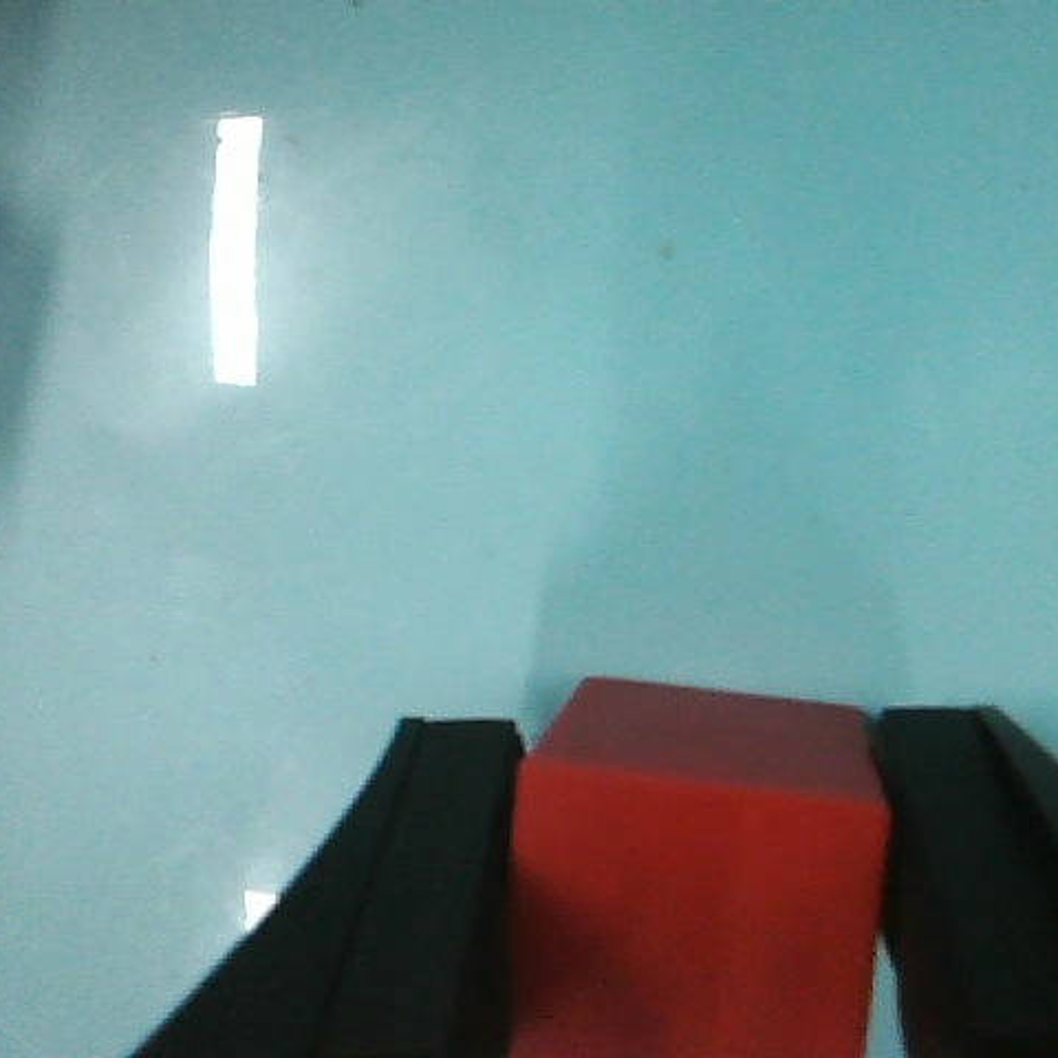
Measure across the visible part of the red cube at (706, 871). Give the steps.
Actual size ≈ 3.3 cm
Edge pixels: (513, 867), (883, 875)
Size in the image = √((883 − 513)² + (875 − 867)²) = 370 px
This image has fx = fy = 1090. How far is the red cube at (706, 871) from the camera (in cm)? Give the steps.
Distance = focal length × actual size / size in the image = 1090 × 3.3 / 370 = 9.7 cm
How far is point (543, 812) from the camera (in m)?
0.099
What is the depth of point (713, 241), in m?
0.146
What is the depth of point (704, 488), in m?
0.147
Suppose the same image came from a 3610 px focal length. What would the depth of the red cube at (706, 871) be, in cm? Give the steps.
Distance = focal length × actual size / size in the image = 3610 × 3.3 / 370 = 32.2 cm
